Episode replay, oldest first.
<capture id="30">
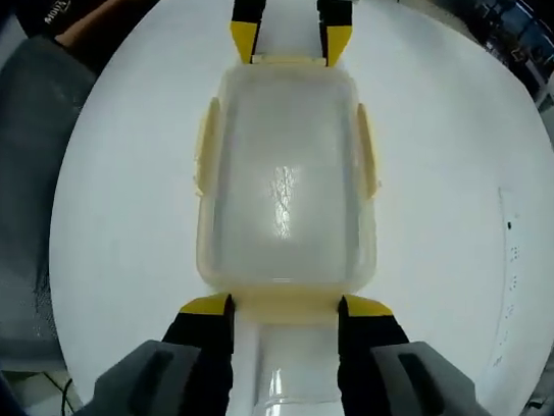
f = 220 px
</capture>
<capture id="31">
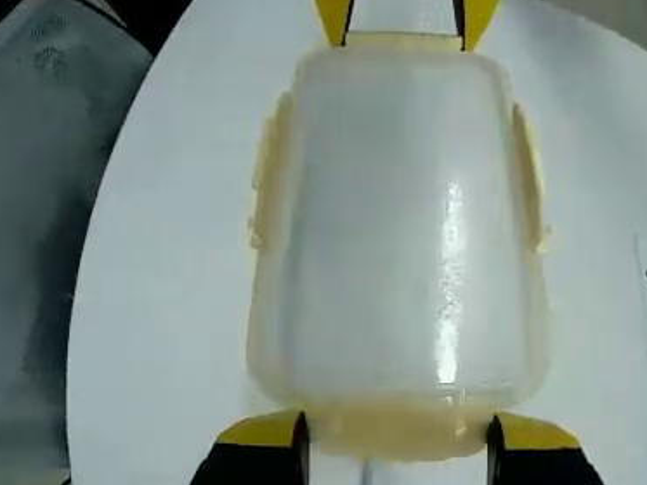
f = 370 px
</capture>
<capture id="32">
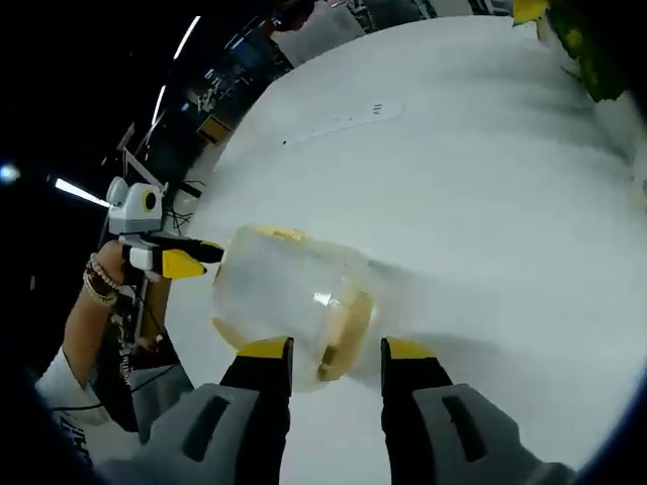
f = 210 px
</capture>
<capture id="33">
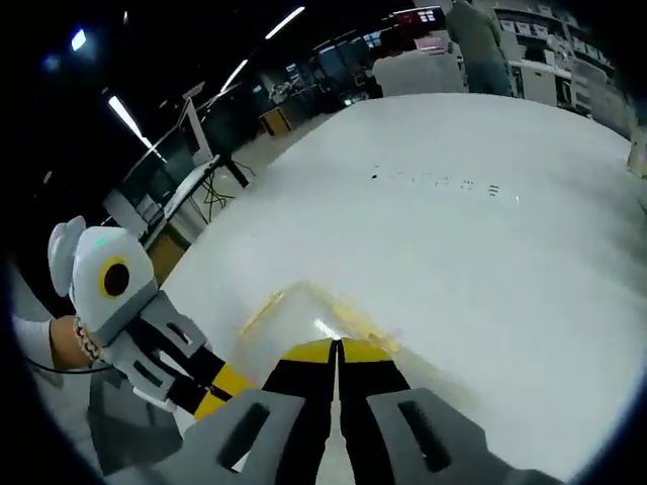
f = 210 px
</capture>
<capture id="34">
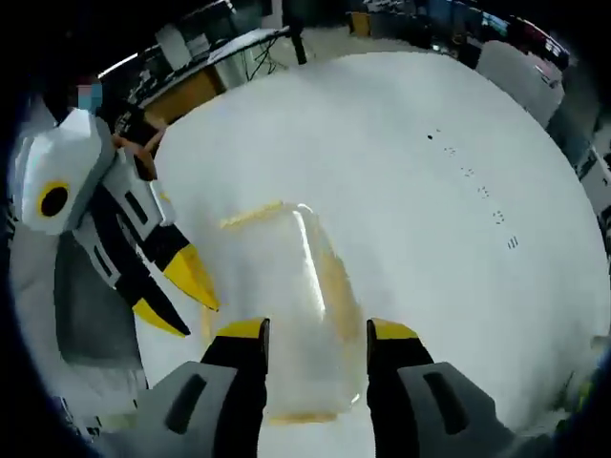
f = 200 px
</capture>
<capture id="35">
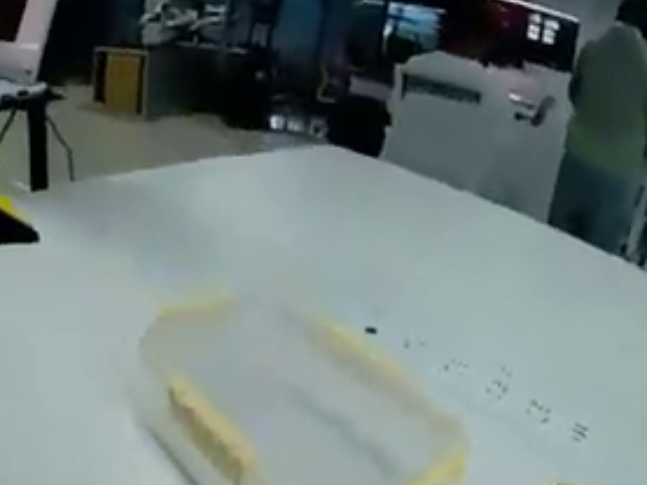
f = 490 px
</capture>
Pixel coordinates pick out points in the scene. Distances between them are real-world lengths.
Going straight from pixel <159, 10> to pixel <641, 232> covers 5088 mm.
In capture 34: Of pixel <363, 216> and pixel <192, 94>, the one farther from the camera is pixel <192, 94>.
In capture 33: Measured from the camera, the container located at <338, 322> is 226 mm away.
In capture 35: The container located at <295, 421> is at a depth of 322 mm.
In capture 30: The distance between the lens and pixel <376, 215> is 159 mm.
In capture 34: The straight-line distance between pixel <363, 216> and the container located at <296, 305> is 127 mm.
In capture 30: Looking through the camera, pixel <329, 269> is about 127 mm away.
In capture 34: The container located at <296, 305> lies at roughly 204 mm from the camera.
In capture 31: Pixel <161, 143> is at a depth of 326 mm.
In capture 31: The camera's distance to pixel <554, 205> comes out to 316 mm.
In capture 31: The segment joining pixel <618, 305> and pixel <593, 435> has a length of 138 mm.
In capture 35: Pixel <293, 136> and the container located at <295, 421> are 4915 mm apart.
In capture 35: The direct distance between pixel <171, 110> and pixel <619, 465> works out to 5397 mm.
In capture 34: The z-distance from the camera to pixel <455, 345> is 152 mm.
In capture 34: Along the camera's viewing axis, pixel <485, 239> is 189 mm out.
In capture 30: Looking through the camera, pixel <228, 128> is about 150 mm away.
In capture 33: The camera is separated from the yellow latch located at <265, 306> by 284 mm.
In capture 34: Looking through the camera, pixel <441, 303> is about 176 mm away.
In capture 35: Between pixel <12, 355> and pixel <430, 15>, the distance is 4818 mm.
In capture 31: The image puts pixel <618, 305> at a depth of 282 mm.
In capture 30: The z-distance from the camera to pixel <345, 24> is 113 mm.
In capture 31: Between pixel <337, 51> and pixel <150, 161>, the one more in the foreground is pixel <337, 51>.
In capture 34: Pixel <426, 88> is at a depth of 345 mm.
